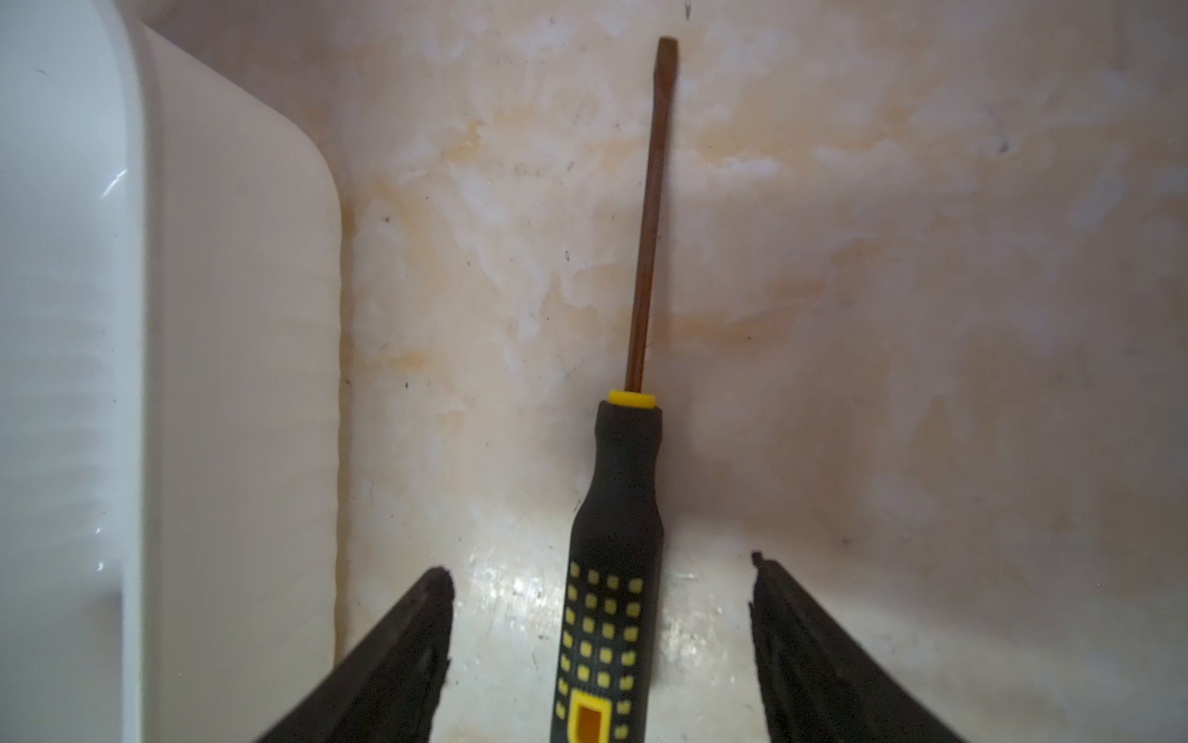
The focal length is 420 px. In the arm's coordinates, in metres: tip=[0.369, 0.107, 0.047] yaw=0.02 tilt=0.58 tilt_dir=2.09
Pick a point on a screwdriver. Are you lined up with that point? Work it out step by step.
Screwdriver: at (616, 537)
Going straight down, the gripper lands at: (606, 587)
Error right in the picture ~ 0.001 m
Error up in the picture ~ 0.011 m
Picture right, in the arm's axes = (cos(yaw), sin(yaw)) = (cos(0.02), sin(0.02)) = (1.000, 0.020)
Picture up, in the arm's axes = (-sin(yaw), cos(yaw)) = (-0.020, 1.000)
Move = error right * picture right + error up * picture up = 0.001 * (1.000, 0.020) + 0.011 * (-0.020, 1.000) = (0.001, 0.011) m
New position = tip + move = (0.369, 0.107) + (0.001, 0.011) = (0.370, 0.118) m
Distance to move = sqrt(0.001**2 + 0.011**2) = 0.011 m
Lined up (within 0.02 m)? 0.011 < 0.02, so yes
